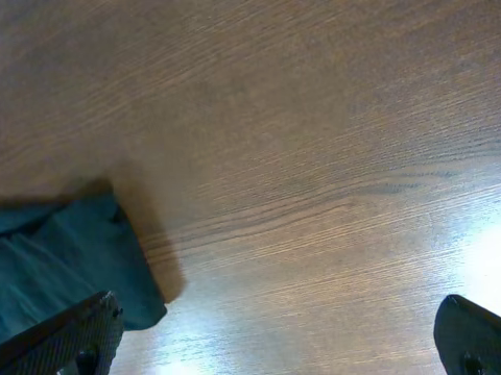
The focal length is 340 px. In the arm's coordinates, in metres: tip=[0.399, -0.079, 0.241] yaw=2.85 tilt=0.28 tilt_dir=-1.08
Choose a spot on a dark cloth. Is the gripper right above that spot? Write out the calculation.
Dark cloth: pixel (58, 254)
Going straight down, the gripper lands at: (329, 164)
Error right in the picture: about -0.289 m
Error up in the picture: about -0.105 m
Picture right, in the arm's axes = (cos(yaw), sin(yaw)) = (cos(2.85), sin(2.85)) = (-0.958, 0.287)
Picture up, in the arm's axes = (-sin(yaw), cos(yaw)) = (-0.287, -0.958)
Move = error right * picture right + error up * picture up = -0.289 * (-0.958, 0.287) + (-0.105) * (-0.287, -0.958) = (0.307, 0.018) m
Goal = tip + move = (0.399, -0.079) + (0.307, 0.018) = (0.706, -0.061) m
Distance to move = sqrt(0.307^2 + 0.018^2) = 0.308 m
Lined up (within 0.02 m)? 0.308 >= 0.02, so no
